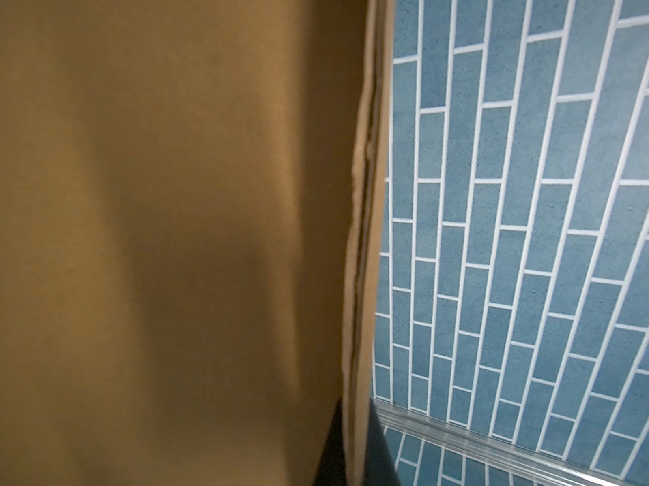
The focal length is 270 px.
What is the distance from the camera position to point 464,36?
34.4 centimetres

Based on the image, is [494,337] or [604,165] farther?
[494,337]

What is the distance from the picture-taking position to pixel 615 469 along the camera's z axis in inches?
16.30

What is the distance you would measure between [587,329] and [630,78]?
314mm

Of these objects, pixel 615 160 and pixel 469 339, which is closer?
pixel 615 160

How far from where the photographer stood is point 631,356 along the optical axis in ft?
1.158

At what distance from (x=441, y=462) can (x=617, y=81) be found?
636 millimetres

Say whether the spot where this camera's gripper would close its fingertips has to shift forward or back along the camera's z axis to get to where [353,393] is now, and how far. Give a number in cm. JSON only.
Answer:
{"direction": "back", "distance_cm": 2.5}

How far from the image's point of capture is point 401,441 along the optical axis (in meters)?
0.565

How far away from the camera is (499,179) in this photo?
1.212 feet

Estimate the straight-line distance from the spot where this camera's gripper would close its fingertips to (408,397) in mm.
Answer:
587

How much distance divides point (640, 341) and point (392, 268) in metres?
0.370

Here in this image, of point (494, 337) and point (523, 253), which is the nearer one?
point (523, 253)

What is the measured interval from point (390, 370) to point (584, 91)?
1.763 feet

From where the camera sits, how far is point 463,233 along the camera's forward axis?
0.416 metres

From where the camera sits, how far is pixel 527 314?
15.96 inches

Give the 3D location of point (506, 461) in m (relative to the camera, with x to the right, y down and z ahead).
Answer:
(0.355, 0.400, 0.487)

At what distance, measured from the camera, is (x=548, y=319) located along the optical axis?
0.394 m

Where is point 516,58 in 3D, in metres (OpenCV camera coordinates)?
(0.237, -0.212, 0.323)

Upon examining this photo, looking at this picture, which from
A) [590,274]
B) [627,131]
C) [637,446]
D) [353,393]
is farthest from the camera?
[637,446]

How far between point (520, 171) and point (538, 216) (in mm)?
66

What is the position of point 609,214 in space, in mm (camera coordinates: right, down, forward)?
(368, -35, 320)

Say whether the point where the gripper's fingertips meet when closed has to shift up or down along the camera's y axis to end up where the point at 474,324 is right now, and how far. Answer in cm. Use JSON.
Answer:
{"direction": "down", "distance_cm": 8.1}

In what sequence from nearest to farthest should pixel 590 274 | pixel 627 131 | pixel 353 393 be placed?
pixel 353 393 → pixel 627 131 → pixel 590 274

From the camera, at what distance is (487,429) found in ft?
1.677

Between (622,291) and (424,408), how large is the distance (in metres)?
0.414

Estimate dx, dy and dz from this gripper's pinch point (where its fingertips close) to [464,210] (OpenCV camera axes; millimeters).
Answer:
(208, -100, 313)
